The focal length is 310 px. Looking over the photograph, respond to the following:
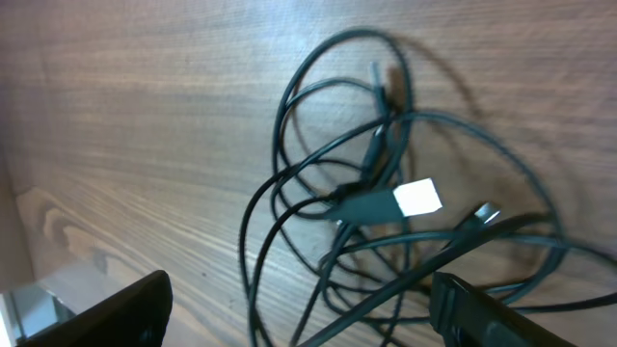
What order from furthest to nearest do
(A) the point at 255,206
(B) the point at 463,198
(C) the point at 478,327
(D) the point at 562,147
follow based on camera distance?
1. (A) the point at 255,206
2. (B) the point at 463,198
3. (D) the point at 562,147
4. (C) the point at 478,327

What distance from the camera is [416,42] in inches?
6.69

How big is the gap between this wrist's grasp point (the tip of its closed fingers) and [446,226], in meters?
0.122

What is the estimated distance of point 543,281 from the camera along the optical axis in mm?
163

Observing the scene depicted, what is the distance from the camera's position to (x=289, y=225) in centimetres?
24.7

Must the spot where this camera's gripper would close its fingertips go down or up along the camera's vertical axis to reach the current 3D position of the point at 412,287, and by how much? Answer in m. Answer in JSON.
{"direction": "down", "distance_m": 0.040}

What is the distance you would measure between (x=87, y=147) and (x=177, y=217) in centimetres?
18.2

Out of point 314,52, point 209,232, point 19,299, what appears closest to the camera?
point 314,52

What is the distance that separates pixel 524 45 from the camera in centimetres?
14.6

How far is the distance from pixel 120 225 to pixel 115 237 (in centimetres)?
3.2

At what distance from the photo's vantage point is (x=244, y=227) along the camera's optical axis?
0.272 meters

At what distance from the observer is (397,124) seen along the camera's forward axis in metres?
0.184

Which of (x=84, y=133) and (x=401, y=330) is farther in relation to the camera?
(x=84, y=133)

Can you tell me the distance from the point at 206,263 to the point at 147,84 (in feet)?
0.615

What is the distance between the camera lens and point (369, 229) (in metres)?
0.211

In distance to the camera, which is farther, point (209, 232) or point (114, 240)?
point (114, 240)

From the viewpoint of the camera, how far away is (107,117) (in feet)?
1.167

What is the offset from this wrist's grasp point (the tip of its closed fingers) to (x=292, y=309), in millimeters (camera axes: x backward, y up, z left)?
(-172, -83, 11)

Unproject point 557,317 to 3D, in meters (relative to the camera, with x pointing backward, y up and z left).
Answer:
(-0.164, -0.077, -0.133)

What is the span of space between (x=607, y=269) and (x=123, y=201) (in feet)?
1.422

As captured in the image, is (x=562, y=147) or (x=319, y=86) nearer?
(x=562, y=147)

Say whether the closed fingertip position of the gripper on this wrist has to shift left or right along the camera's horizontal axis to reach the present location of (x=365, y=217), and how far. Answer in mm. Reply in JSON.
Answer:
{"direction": "right", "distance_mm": 25}

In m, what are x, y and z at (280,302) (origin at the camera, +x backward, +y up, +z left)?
(-0.273, -0.113, 0.022)

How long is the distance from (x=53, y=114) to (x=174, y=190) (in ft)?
0.866

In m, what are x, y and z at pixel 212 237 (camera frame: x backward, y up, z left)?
(-0.303, -0.063, 0.090)

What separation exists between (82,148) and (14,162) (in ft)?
0.906

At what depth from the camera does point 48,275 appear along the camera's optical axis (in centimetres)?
60.3
